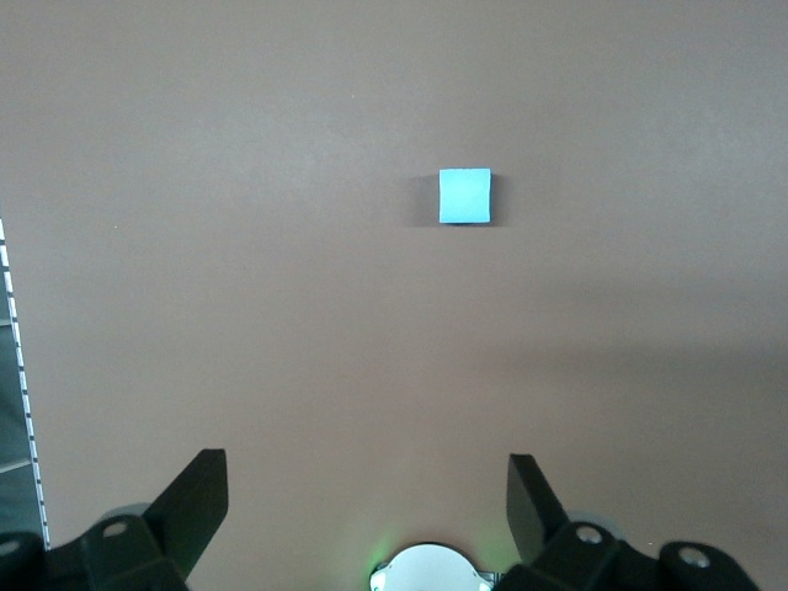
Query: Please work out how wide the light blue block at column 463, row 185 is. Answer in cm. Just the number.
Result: 5.7
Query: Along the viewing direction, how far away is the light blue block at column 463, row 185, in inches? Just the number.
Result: 21.8
